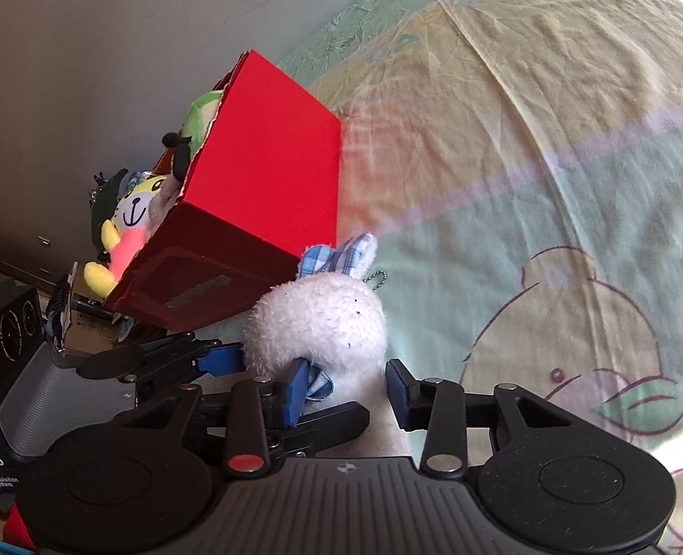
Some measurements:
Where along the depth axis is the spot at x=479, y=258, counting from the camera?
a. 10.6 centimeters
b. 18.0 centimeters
b.
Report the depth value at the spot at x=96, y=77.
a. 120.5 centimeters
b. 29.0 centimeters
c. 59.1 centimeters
c.
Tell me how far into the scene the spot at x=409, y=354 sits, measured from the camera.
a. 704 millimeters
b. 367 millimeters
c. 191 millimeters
c.
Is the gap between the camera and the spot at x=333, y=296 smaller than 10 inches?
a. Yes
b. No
a.
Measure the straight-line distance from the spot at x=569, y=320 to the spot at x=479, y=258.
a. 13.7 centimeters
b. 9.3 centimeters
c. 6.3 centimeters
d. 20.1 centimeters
c.
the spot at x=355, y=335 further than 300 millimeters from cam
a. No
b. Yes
a.
